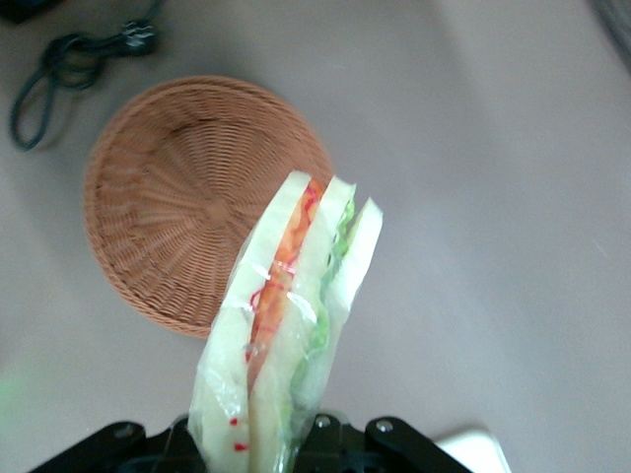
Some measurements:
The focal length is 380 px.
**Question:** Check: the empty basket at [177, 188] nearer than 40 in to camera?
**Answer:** yes

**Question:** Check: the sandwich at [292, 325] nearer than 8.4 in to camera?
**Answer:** yes

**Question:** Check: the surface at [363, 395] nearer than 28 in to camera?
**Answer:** yes

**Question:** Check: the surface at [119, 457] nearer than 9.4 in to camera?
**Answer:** yes

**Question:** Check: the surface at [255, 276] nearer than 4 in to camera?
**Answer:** no

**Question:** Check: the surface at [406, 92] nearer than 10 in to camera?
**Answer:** no

